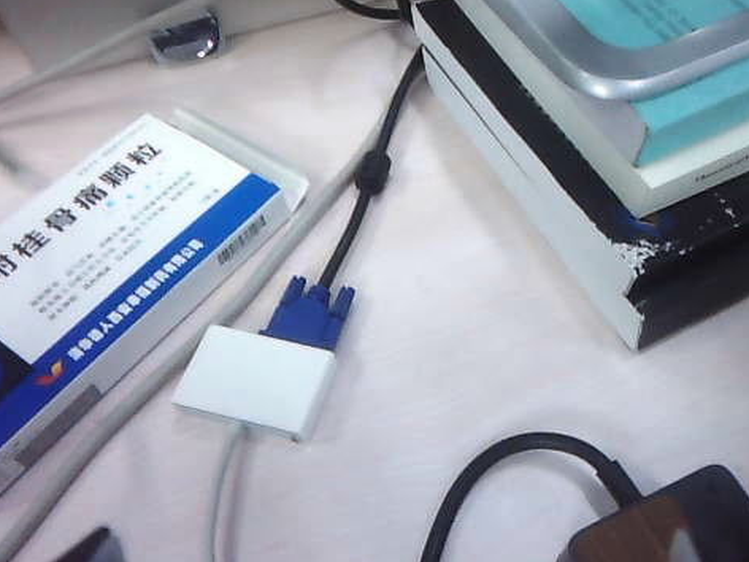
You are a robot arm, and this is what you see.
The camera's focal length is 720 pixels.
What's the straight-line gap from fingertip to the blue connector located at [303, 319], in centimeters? My estimate: 24.7 cm.
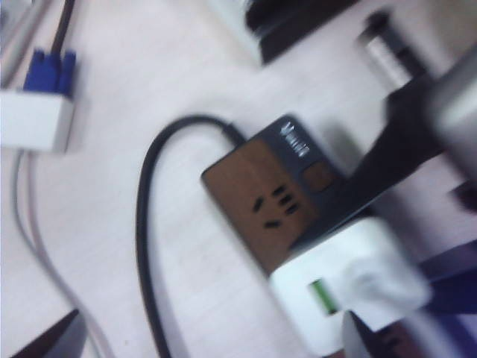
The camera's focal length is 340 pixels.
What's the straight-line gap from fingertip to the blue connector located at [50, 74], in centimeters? My estimate: 22.5 cm.
